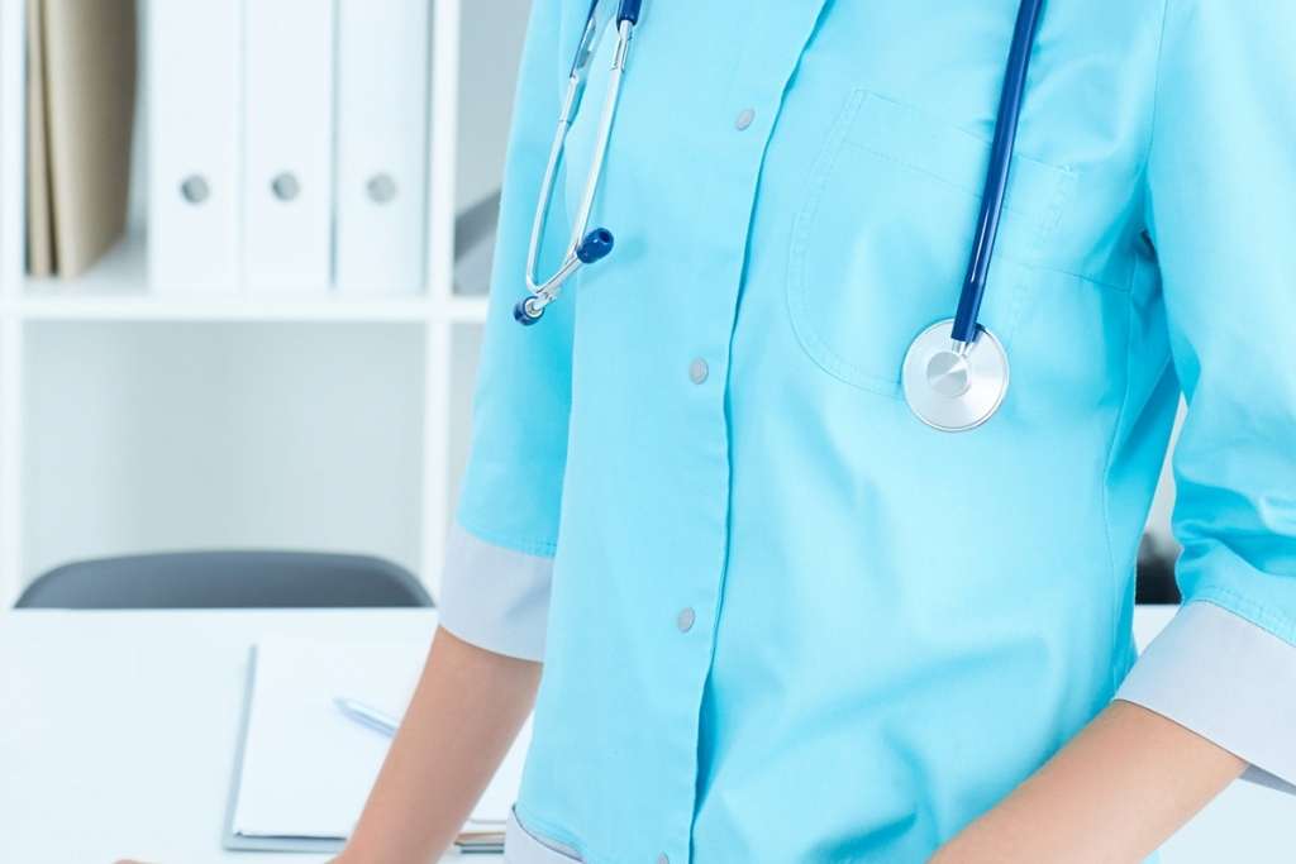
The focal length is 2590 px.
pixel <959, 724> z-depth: 108.3 centimeters
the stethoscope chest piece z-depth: 104.7 centimeters
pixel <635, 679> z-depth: 113.5 centimeters
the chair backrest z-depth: 201.0 centimeters
